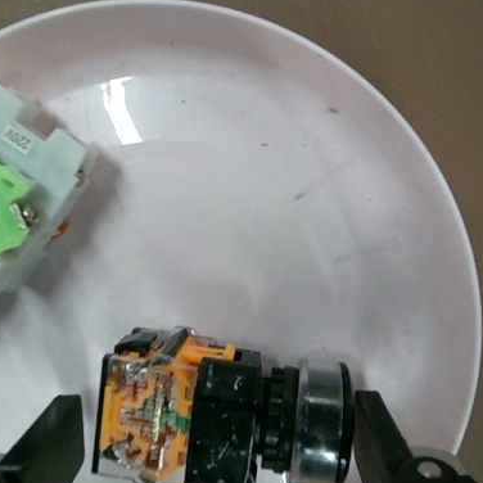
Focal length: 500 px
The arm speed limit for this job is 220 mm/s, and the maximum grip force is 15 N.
Query: Straight-line distance, gripper fingertips to the orange switch at (x=224, y=415)? I need it in cm.
Result: 3.9 centimetres
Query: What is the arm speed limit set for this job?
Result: The arm speed limit is 220 mm/s.
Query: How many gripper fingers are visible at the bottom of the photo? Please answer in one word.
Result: Two
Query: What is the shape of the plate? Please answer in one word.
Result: Round
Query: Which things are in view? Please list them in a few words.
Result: Plate, orange and black switch-like component, pale grey and green component, black gripper fingers, brown surface
